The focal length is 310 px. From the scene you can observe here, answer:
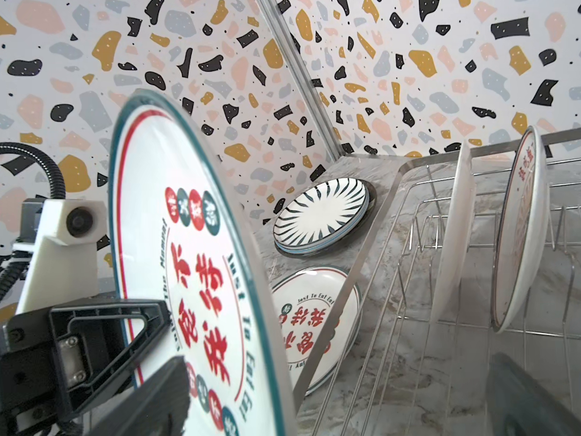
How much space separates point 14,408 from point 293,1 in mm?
772

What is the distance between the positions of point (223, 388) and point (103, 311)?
118 millimetres

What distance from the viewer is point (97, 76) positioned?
664 millimetres

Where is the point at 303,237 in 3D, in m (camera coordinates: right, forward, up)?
(0.029, 0.594, -0.032)

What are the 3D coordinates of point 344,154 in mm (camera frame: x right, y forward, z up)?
(168, 924, 180)

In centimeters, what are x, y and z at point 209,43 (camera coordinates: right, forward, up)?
(-18.2, 73.9, 38.1)

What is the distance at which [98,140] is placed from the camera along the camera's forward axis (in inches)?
26.91

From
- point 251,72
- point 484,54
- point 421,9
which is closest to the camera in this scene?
point 484,54

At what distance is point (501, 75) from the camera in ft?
1.459

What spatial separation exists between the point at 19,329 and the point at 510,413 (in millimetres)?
265

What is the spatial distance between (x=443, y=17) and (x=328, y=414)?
56.0 centimetres

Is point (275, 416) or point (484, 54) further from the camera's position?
point (484, 54)

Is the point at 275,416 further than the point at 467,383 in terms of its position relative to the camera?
No

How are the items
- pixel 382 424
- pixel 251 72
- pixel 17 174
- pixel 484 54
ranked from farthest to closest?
pixel 251 72
pixel 17 174
pixel 484 54
pixel 382 424

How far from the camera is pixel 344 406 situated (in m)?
0.349

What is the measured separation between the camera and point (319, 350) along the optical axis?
0.284 m

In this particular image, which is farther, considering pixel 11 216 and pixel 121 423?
pixel 11 216

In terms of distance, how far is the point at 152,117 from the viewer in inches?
5.59

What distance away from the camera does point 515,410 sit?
0.247 feet

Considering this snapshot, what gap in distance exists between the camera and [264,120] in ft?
2.718

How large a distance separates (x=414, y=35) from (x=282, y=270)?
0.474m

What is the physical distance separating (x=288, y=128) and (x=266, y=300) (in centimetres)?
81.8

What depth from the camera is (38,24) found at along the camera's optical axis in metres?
0.615
